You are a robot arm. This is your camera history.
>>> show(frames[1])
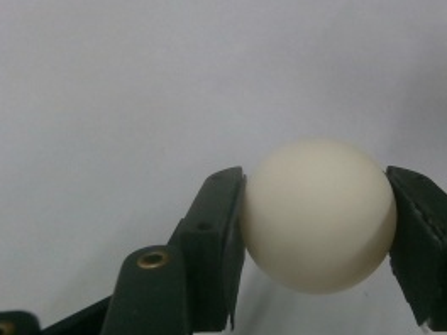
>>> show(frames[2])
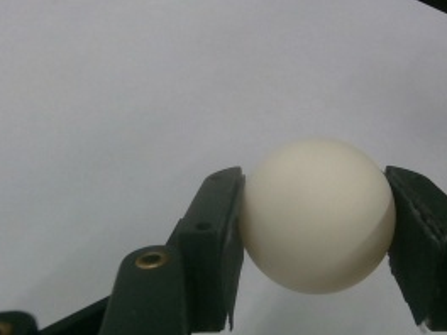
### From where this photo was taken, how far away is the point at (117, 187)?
19.3 centimeters

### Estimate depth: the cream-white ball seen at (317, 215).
6.7 centimeters

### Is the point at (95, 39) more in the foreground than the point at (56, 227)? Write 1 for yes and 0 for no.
0

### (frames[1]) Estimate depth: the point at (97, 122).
18.5 centimeters

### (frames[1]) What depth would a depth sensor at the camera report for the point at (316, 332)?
12.9 centimeters

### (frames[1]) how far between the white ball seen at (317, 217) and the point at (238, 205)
1.9 centimeters

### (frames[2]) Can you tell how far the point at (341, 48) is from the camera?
29.3 centimeters

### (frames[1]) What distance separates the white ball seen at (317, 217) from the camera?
6.8 centimeters

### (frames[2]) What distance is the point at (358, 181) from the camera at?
6.9 centimeters

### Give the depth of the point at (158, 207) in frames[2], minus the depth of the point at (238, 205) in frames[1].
10.7 centimeters

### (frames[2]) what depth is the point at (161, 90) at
24.1 centimeters

